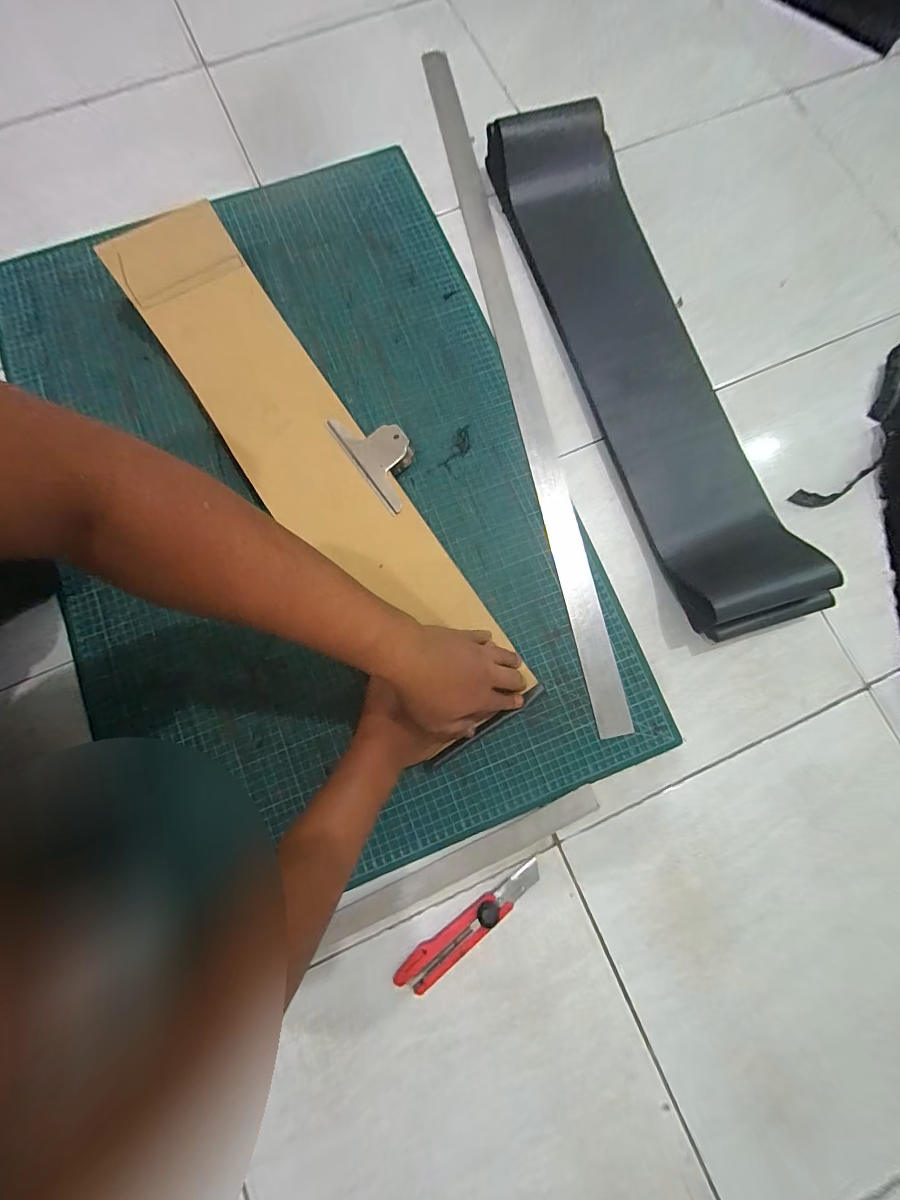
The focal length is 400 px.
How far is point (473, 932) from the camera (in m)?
0.401
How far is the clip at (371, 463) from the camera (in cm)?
49.0
